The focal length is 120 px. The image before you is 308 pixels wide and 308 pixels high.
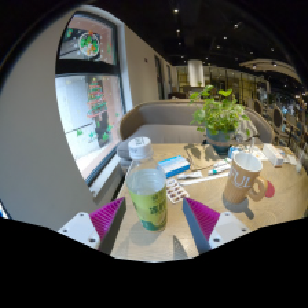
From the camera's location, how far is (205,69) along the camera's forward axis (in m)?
4.50

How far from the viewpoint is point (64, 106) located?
0.66m

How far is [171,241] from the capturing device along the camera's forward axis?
212 millimetres

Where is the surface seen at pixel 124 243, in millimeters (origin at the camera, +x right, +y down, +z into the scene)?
(-70, 209, 210)

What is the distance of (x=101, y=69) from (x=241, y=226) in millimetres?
1525

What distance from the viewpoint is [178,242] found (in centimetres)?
20.7

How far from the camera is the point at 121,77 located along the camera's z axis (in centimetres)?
145.1

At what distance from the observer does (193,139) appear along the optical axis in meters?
1.16

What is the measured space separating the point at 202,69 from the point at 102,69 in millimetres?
4682

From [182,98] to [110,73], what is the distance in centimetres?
300.9

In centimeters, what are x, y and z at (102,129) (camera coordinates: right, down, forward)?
(-58.5, -26.2, 123.8)

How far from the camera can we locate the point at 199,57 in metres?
3.44

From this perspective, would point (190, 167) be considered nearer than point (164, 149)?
Yes

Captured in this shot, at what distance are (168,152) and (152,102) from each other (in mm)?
1099

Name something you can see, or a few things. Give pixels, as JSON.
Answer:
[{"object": "capped clear plastic bottle", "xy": [146, 186]}, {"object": "wooden table", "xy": [275, 199]}]

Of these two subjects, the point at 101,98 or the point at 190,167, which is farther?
the point at 101,98

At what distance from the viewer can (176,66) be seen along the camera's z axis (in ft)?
16.10

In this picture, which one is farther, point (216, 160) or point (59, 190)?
point (59, 190)
